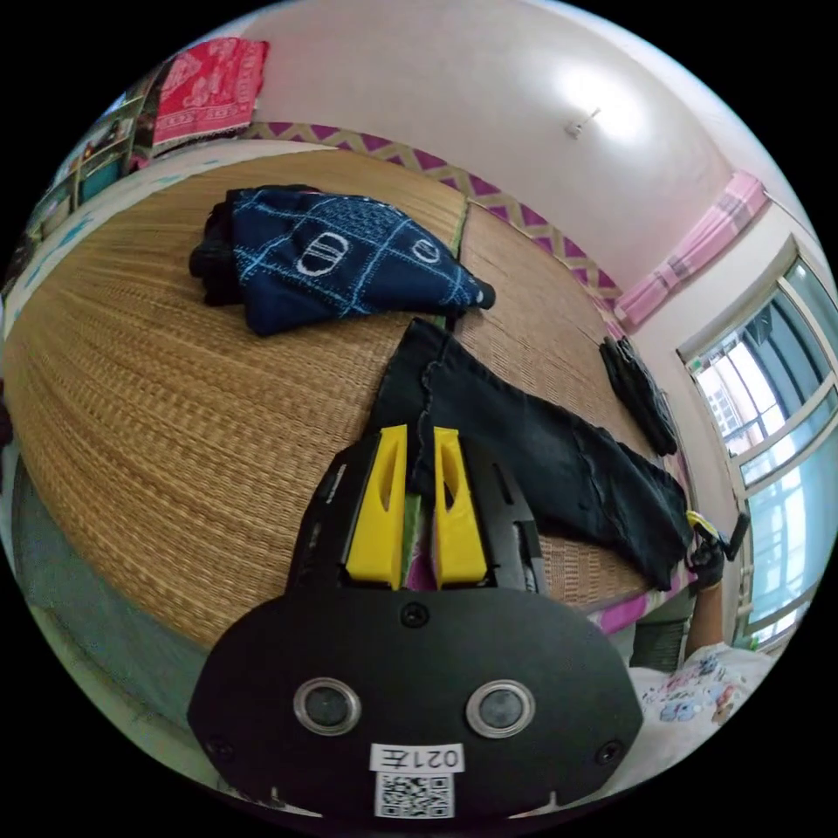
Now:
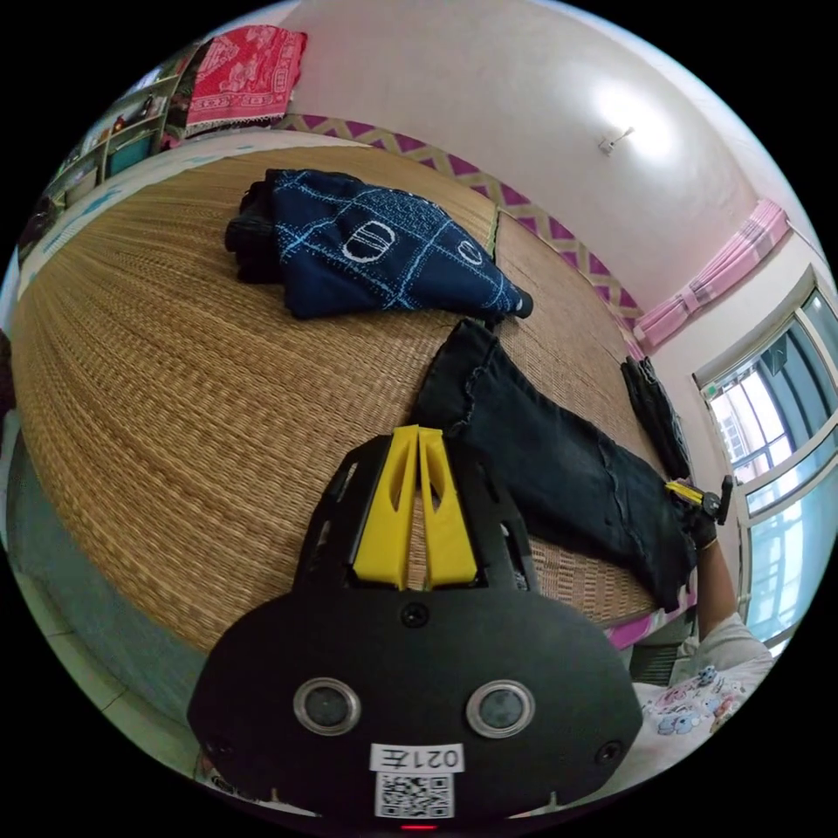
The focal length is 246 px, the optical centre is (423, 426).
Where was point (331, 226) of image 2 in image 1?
[286, 243]
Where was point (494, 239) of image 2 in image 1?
[461, 233]
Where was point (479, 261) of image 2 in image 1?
[436, 258]
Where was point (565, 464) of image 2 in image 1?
[534, 449]
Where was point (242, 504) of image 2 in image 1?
[221, 507]
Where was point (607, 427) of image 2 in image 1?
[583, 409]
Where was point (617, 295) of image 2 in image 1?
[595, 277]
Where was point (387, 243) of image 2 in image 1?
[340, 253]
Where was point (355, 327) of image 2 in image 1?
[314, 338]
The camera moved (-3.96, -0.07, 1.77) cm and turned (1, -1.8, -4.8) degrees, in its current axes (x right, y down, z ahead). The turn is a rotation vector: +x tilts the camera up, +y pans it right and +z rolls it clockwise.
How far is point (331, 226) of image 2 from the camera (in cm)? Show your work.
Same point in image 1: (286, 243)
Lens distortion: too large to triangulate
Estimated depth ≈ 25.4 cm
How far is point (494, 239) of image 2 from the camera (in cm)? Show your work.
Same point in image 1: (461, 233)
Lens distortion: too large to triangulate
Estimated depth ≈ 80.2 cm
